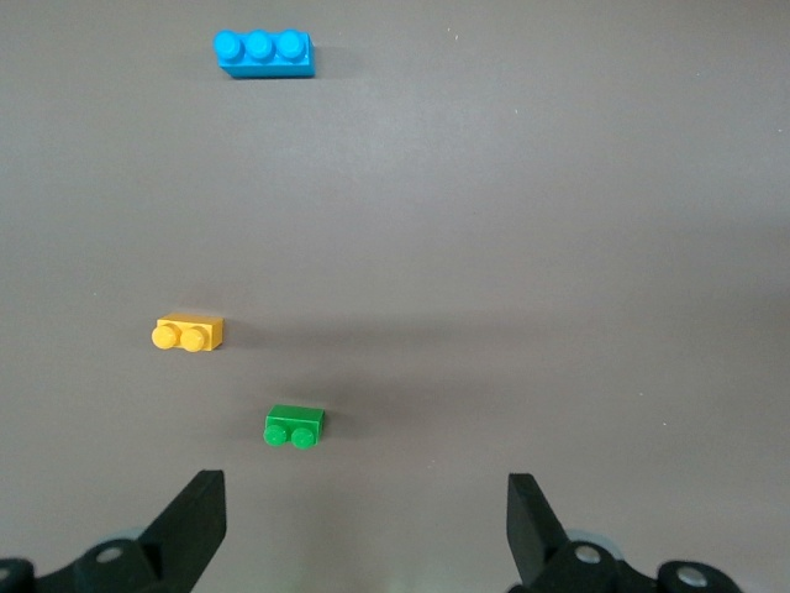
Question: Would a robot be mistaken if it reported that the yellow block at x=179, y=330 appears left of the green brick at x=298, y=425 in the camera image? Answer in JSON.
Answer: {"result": "no"}

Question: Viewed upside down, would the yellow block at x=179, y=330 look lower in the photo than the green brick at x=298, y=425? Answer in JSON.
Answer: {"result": "yes"}

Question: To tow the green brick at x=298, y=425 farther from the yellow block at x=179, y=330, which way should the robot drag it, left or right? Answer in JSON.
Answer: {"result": "right"}

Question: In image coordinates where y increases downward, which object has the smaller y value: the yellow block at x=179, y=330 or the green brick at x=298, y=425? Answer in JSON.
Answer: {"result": "the yellow block"}

